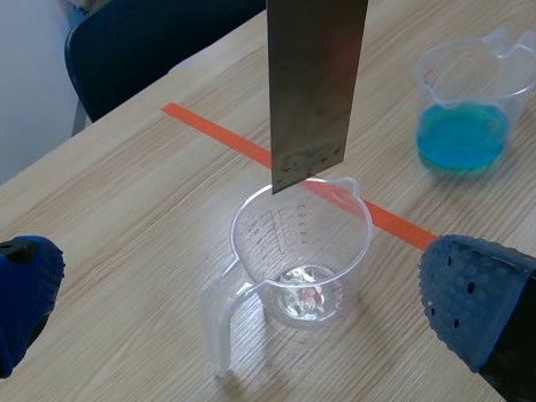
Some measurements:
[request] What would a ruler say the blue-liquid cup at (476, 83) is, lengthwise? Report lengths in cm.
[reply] 11.3 centimeters, roughly.
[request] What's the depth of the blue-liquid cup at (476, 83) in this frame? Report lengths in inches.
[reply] I'd estimate 16.6 inches.
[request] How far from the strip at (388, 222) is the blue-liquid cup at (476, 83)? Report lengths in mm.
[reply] Straight line: 167 millimeters.
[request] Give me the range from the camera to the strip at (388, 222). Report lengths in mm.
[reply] Roughly 394 millimeters.
